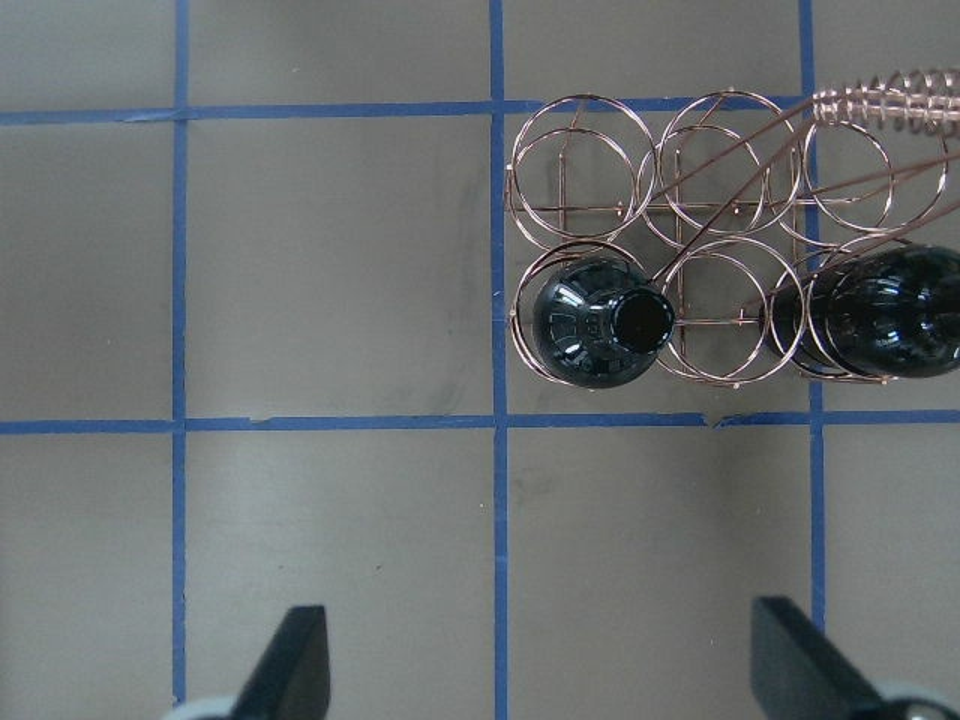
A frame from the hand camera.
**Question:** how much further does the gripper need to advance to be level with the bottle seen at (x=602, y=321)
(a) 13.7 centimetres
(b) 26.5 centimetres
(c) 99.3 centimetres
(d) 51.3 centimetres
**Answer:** (a)

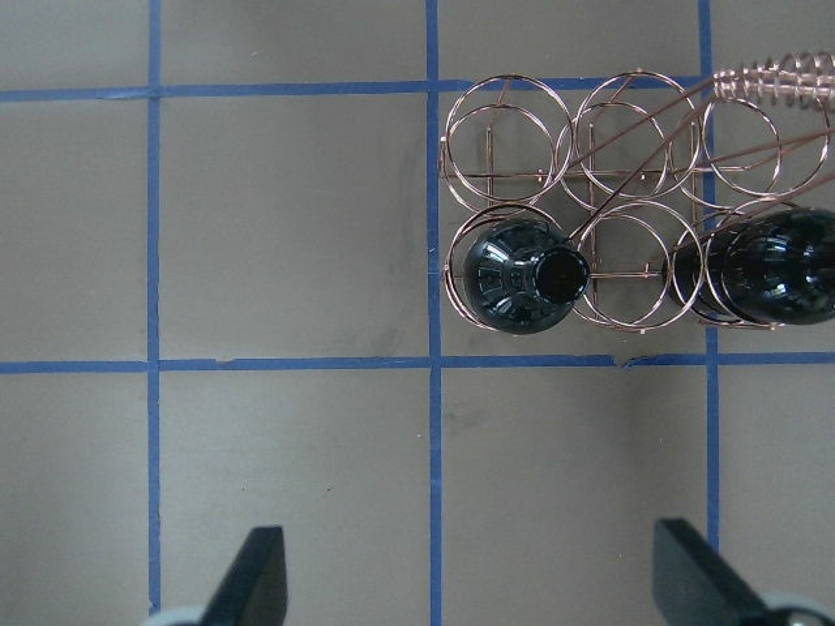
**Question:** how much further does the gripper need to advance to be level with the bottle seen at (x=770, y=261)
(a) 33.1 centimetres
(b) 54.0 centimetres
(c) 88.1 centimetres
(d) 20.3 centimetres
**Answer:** (d)

